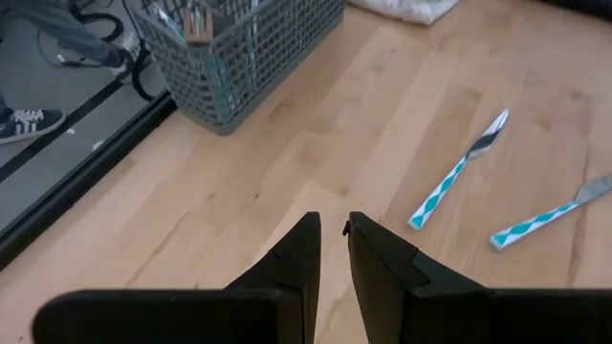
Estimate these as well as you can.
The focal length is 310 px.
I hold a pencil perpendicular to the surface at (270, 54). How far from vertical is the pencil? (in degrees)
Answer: 89
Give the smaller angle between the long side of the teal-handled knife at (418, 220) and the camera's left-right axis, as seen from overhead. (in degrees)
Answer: 45
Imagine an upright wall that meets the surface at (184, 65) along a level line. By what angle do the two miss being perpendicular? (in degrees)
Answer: 90
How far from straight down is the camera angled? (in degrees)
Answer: 31
